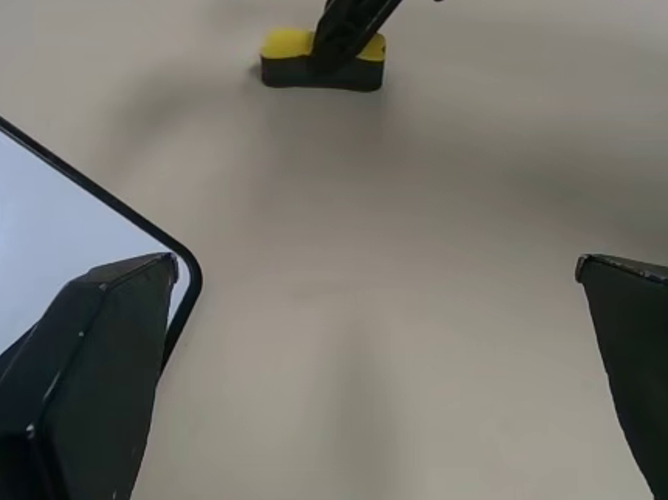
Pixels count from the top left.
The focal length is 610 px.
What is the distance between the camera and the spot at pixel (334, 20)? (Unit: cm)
29.8 centimetres.

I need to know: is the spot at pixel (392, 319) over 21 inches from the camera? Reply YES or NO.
NO.

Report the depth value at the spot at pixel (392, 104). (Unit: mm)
327 millimetres.

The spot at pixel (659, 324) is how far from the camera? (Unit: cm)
8.0 centimetres.

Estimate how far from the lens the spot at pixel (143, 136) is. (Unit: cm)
29.8 centimetres.

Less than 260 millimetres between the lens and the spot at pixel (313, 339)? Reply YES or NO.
YES.

